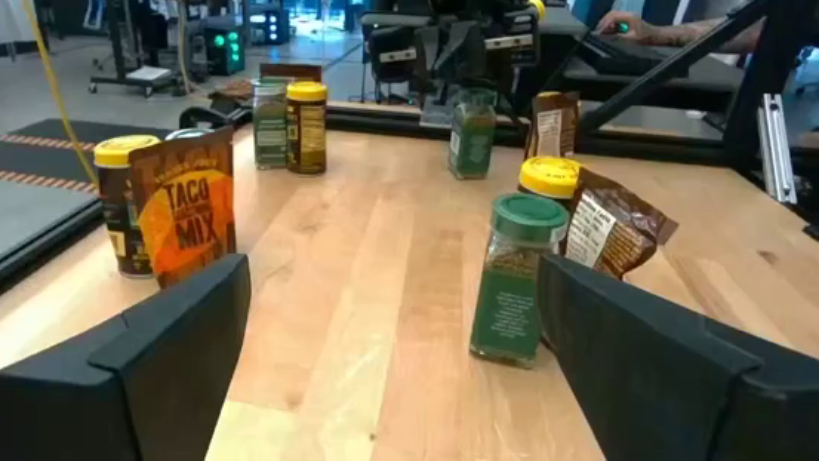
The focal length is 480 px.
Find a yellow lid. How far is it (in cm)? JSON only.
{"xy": [547, 172], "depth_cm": 33.9}
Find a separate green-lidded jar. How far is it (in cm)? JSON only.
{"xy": [530, 218], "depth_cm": 27.4}
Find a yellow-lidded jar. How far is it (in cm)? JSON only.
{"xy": [113, 150], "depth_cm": 35.2}
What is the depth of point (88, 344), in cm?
6.6
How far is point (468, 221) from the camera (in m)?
0.500
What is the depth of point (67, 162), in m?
2.714
